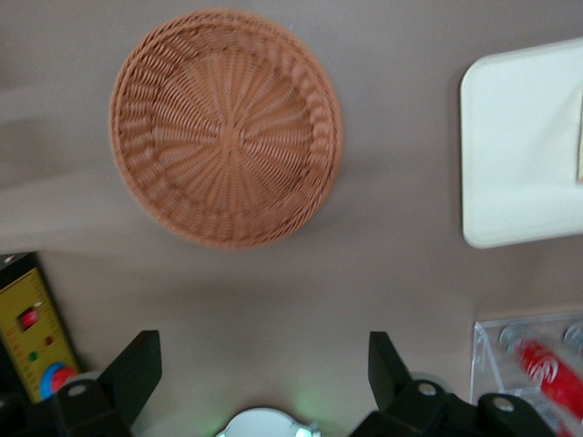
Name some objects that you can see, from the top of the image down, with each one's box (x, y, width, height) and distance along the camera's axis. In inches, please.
1. brown wicker basket: [110, 9, 233, 240], 18.8 in
2. white plastic tray: [461, 38, 122, 210], 18.6 in
3. yellow black control box: [0, 253, 79, 150], 21.0 in
4. clear plastic container: [471, 313, 112, 124], 23.2 in
5. red bottle: [500, 326, 83, 95], 18.4 in

